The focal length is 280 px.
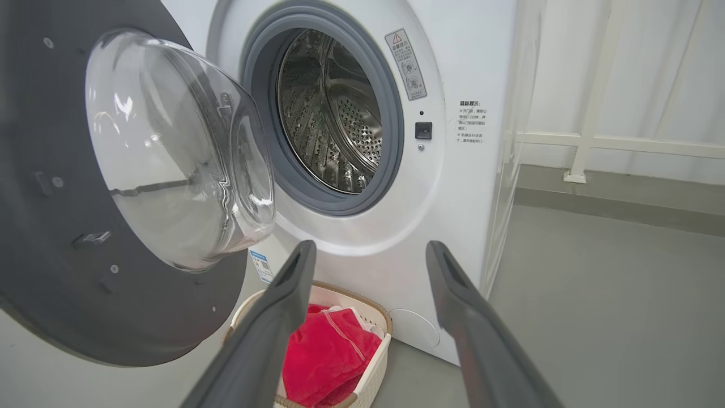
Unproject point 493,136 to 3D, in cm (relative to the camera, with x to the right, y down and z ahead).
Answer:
(14.7, -7.2, 29.5)

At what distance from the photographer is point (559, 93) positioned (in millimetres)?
871

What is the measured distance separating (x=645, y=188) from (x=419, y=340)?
917mm

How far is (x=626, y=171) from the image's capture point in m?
0.917

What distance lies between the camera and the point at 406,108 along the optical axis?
34.9 cm

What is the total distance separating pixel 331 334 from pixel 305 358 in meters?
0.061

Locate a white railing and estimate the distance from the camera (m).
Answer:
(589, 142), 0.835 m

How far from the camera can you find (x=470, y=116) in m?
0.297

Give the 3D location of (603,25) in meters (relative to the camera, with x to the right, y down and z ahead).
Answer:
(0.701, -0.505, 0.737)

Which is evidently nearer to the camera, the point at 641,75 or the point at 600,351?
the point at 600,351

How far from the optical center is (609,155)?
36.24 inches

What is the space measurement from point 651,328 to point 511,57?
64.2 cm

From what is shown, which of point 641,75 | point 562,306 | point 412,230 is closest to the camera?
point 412,230

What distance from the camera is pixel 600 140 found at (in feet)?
2.689

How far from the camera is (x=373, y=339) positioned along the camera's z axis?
1.485 feet

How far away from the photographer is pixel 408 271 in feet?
1.491

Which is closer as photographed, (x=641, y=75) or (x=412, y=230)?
(x=412, y=230)

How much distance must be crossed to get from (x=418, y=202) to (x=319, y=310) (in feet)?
0.969

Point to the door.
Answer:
(57, 254)
